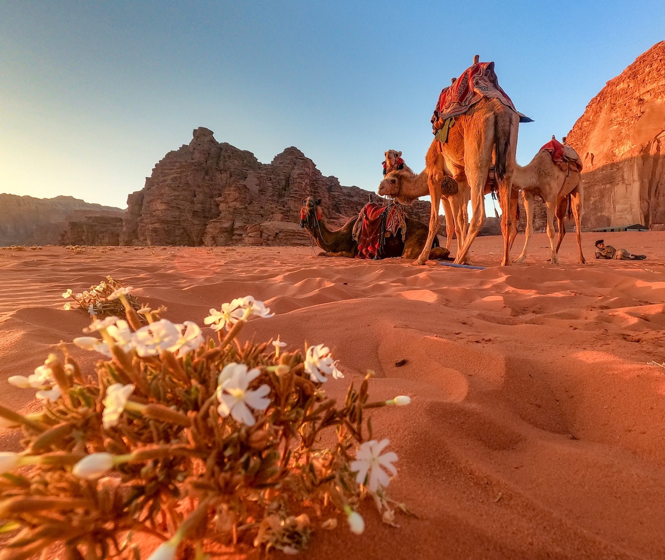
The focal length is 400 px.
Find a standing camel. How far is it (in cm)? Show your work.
Pixel: (476, 157)
Opposite edges: (464, 261), (476, 55)
Apparent size = √((476 − 464)² + (261 − 55)²) = 206 px
Real size ≈ 214.9 cm
Distance = focal length × real size / apparent size = 400 × 214.9 / 206 = 417.3 cm
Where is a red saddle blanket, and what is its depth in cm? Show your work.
Pixel: (470, 91)
Opposite edges: (434, 109), (497, 78)
Apparent size = √((497 − 434)² + (109 − 78)²) = 70 px
Real size ≈ 75.1 cm
Distance = focal length × real size / apparent size = 400 × 75.1 / 70 = 429.1 cm
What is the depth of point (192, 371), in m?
1.08
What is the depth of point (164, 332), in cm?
104.2
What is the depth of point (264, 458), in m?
1.03
